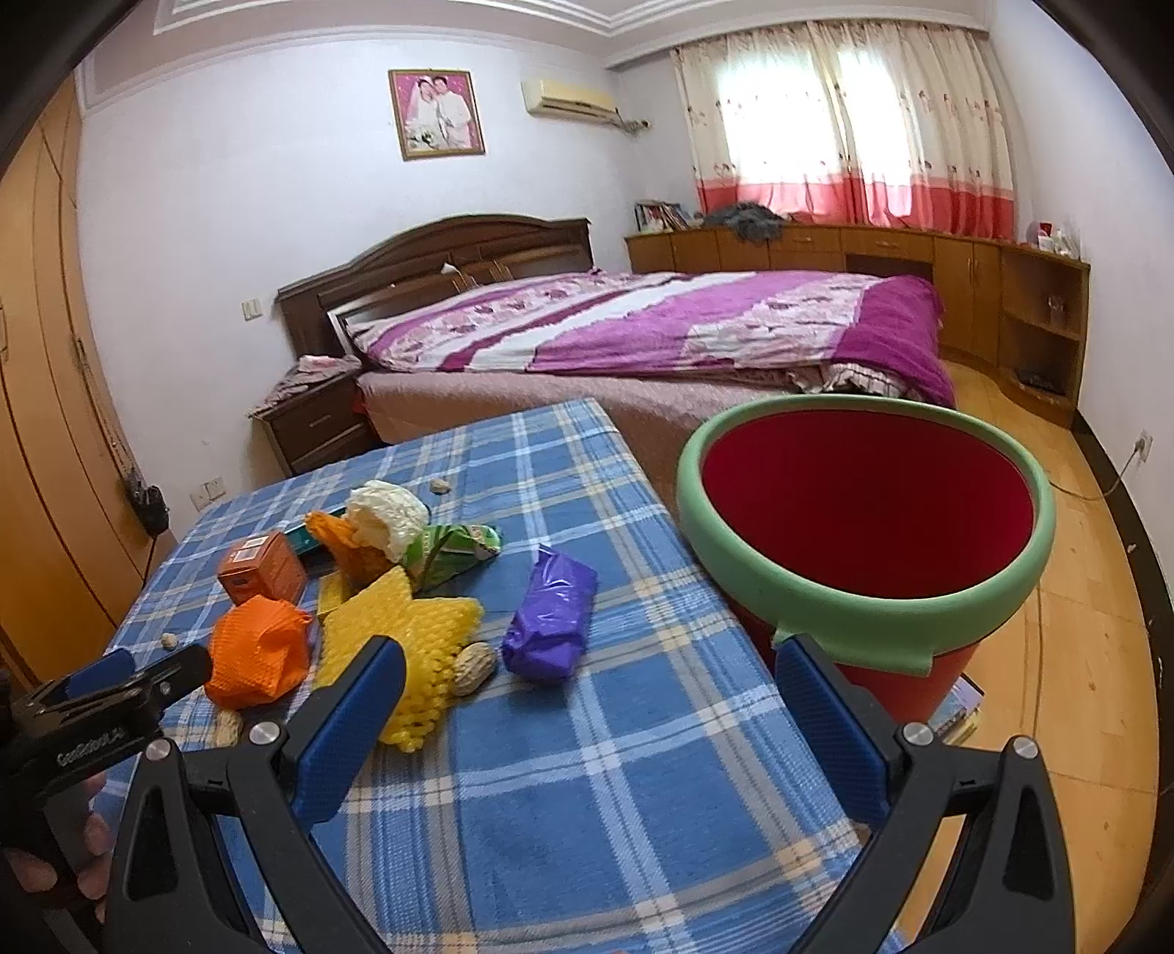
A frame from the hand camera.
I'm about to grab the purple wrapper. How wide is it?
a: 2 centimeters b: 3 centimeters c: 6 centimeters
b
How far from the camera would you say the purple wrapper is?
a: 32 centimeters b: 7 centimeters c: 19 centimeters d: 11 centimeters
c
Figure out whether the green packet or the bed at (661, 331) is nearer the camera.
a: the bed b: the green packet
b
